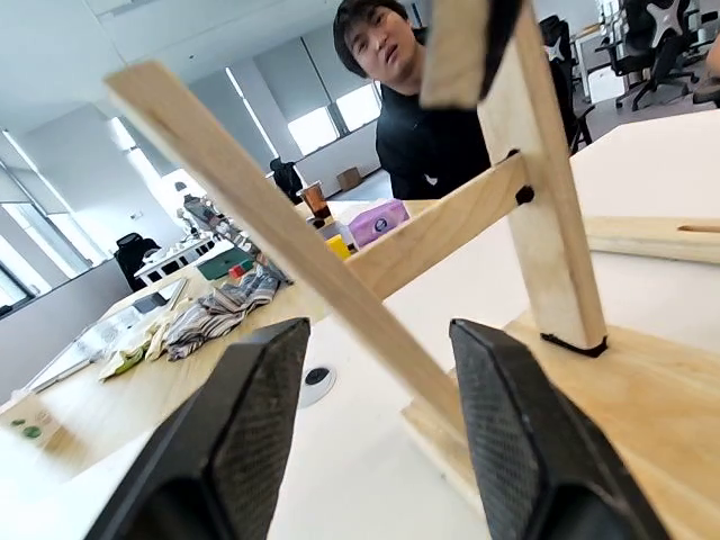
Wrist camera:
Input: Out of pixel column 620, row 357 and pixel column 394, row 446, which one is the farther away?
Output: pixel column 394, row 446
Input: What's the depth of pixel column 257, row 371 in this frame? Round it.
Output: about 0.07 m
Input: How far is pixel column 262, row 230 from where the picture was taken? Round it.
Output: about 0.13 m
Input: From the camera's point of view, which is nearer: pixel column 305, row 516 or pixel column 660, row 237?
Output: pixel column 305, row 516
Input: Need depth of pixel column 152, row 370 from the camera. Round it.
Output: about 0.64 m
